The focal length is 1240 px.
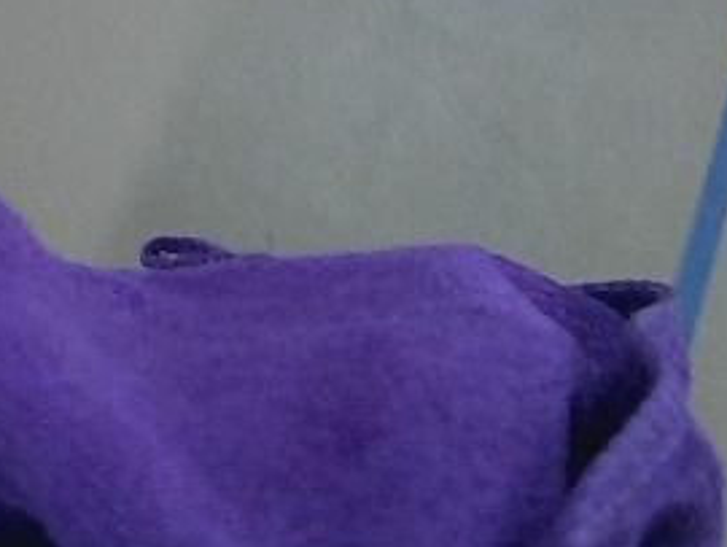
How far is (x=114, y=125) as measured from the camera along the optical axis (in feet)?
1.301

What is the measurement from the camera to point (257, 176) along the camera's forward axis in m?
0.399

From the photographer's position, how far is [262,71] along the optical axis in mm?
408

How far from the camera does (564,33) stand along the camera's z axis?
1.397 feet

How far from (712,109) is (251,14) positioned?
157 mm

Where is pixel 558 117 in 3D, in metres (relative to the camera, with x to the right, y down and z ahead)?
(0.065, -0.052, 0.418)

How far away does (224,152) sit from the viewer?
15.73 inches

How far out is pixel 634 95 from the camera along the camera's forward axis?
1.390ft

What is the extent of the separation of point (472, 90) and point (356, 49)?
41mm

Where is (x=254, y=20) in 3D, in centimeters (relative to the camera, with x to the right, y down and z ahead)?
(-3.6, -8.5, 41.2)

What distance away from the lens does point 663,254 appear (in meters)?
0.412

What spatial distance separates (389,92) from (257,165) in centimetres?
5.1

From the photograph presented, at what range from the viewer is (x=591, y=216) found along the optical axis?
1.349 feet

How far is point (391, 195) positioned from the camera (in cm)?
40.4

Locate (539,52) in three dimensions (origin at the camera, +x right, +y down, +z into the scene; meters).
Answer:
(0.060, -0.075, 0.423)

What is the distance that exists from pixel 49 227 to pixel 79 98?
0.045 meters

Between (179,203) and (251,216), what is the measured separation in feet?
0.077
